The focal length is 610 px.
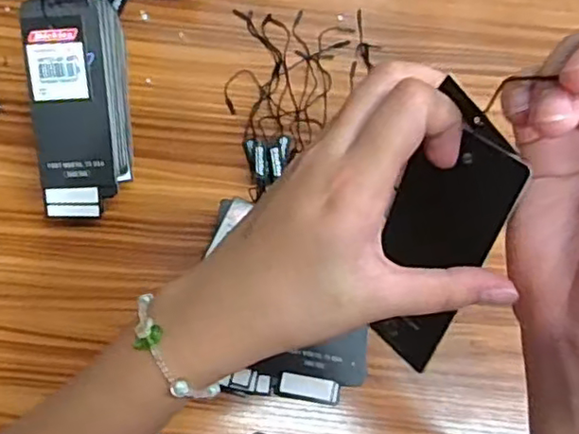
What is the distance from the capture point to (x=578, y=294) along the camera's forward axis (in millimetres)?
214

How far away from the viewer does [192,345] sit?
24.6cm

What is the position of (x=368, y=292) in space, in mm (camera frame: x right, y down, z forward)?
(29, 30, 235)

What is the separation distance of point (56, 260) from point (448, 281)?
287mm

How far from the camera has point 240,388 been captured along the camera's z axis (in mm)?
391

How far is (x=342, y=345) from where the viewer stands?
1.314ft

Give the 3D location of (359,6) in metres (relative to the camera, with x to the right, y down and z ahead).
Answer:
(0.053, -0.164, 0.520)

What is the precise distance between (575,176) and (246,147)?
27.4 cm

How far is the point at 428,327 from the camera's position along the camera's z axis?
0.897 ft

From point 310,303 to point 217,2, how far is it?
0.347m

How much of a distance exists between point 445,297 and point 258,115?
0.270 meters

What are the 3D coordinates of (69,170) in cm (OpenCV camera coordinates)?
(-14.5, -2.9, 39.6)

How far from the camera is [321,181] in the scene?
232 mm

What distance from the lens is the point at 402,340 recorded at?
28.6 centimetres

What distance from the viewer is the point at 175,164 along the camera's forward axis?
0.452 meters

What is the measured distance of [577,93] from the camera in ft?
0.584
